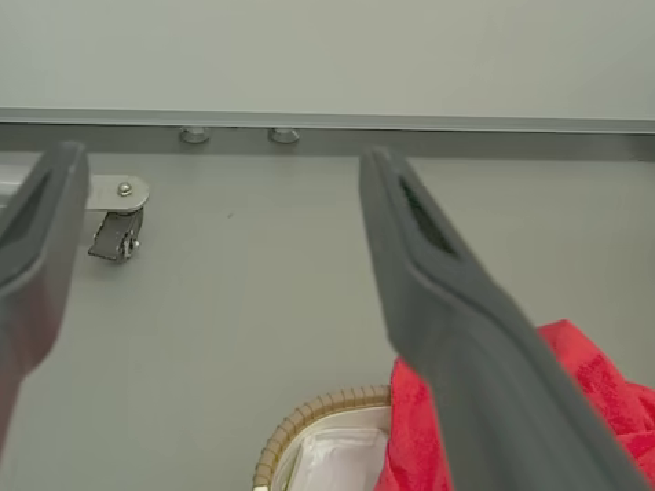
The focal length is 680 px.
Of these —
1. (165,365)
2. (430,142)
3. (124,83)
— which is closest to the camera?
(165,365)

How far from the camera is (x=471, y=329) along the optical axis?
80mm

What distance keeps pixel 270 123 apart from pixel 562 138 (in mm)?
405

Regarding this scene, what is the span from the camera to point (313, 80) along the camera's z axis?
2.340 feet

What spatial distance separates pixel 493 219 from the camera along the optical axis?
80.0cm

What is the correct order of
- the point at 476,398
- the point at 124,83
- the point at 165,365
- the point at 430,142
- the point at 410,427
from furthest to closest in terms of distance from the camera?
the point at 430,142 → the point at 124,83 → the point at 165,365 → the point at 410,427 → the point at 476,398

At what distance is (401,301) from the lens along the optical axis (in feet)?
0.298

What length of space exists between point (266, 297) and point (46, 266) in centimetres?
59.3

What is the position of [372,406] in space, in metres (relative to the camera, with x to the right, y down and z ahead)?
(0.027, 0.097, 0.448)

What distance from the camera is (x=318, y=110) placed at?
747 millimetres

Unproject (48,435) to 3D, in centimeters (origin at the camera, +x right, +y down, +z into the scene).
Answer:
(-22.3, 15.4, 54.4)

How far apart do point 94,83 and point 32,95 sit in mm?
70

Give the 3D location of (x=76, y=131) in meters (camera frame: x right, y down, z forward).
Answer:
(-0.299, -0.136, 0.770)

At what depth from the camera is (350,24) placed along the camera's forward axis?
669mm

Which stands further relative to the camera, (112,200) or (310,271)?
(310,271)

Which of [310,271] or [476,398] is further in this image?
[310,271]

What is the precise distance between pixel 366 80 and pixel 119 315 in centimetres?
35.6

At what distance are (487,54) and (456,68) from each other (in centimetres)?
3.4

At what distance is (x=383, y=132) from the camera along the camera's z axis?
2.835ft

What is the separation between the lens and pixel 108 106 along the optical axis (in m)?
0.694

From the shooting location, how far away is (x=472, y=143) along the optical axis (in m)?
0.887

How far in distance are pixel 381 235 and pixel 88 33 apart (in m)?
0.613
